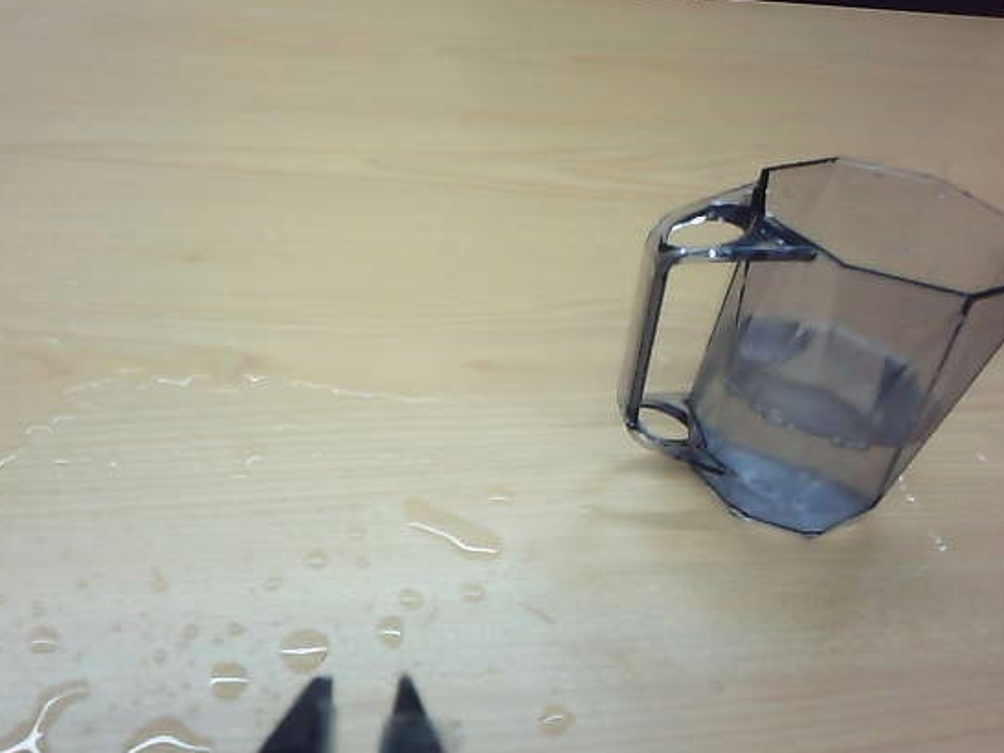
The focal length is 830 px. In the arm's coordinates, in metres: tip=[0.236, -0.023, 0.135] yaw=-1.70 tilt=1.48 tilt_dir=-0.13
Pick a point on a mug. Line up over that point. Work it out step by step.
Mug: pixel (843, 357)
Going straight down, the gripper lands: below the picture
Offset right in the picture ≈ 0.124 m
Offset up in the picture ≈ 0.146 m
Picture right, in the arm's axes = (cos(yaw), sin(yaw)) = (cos(-1.70), sin(-1.70)) = (-0.129, -0.992)
Picture up, in the arm's axes = (-sin(yaw), cos(yaw)) = (0.992, -0.129)
Move = offset right · picture right + offset up · picture up = 0.124 · (-0.129, -0.992) + 0.146 · (0.992, -0.129) = (0.129, -0.142) m
New position = tip + move = (0.236, -0.023) + (0.129, -0.142) = (0.365, -0.165) m
Length of the move = √(0.129² + (-0.142)²) = 0.192 m
Lined up already (within 0.02 m)? 0.192 ≥ 0.02, so no
